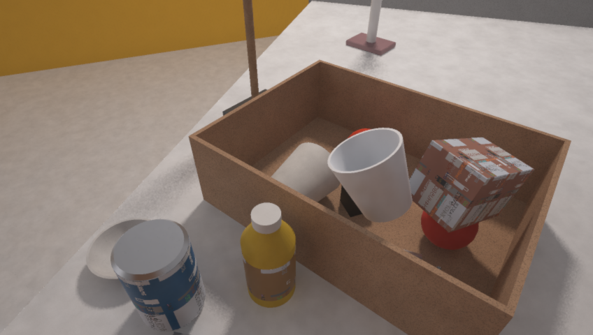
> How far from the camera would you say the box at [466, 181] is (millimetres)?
362 mm
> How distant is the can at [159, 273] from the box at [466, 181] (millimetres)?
310 mm
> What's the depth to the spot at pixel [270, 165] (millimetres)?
609 mm
